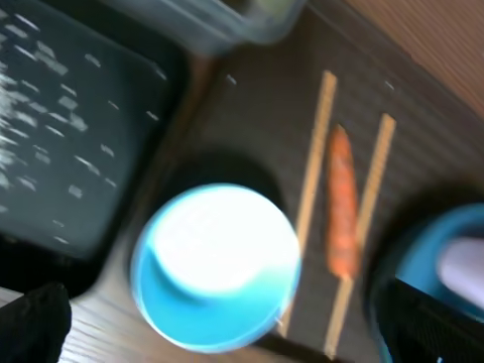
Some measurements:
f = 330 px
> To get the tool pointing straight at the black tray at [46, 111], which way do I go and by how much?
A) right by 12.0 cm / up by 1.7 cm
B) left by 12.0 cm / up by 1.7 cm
B)
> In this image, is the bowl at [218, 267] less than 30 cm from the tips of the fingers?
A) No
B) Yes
B)
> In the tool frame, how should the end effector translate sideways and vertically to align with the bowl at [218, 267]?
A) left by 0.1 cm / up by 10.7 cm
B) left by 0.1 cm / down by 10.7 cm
B)
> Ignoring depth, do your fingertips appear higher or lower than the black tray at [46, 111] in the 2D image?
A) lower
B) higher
A)
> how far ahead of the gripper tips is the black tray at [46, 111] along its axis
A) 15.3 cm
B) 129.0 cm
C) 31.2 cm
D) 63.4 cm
A)
